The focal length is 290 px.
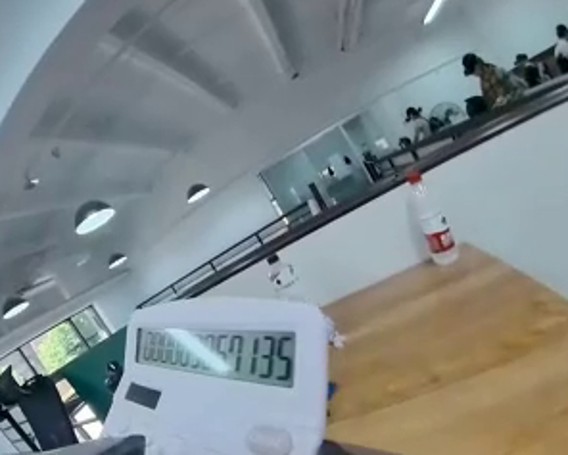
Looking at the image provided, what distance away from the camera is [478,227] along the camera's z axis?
0.719 meters

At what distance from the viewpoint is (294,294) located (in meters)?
0.685

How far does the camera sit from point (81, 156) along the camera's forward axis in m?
3.606

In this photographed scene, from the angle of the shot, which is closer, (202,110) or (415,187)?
(415,187)

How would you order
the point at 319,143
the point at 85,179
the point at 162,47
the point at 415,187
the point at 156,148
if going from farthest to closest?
the point at 319,143 > the point at 156,148 > the point at 85,179 > the point at 162,47 > the point at 415,187

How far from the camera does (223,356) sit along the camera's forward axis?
0.298ft

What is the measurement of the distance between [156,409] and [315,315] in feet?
0.230

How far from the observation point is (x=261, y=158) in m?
6.061

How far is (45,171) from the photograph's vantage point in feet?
10.445

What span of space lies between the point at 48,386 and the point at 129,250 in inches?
247.01

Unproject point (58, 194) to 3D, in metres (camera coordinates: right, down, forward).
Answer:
(-3.532, -0.708, 3.831)

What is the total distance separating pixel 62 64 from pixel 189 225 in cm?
566.7

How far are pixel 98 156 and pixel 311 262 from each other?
443.8cm

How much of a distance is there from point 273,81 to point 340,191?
8.398 ft

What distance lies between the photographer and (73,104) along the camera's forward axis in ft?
8.772

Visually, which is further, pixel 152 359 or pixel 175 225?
pixel 175 225

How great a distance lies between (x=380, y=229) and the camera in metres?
0.771

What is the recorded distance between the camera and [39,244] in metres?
4.246

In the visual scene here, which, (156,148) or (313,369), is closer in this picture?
(313,369)

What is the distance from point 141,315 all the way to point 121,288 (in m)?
7.769

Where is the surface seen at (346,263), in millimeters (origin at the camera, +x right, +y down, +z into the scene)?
(173, 97, 798)

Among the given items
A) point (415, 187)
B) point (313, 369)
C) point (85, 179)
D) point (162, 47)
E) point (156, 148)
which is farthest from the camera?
point (156, 148)

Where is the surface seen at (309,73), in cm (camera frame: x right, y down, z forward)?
(56.6, -304.7, 570.8)
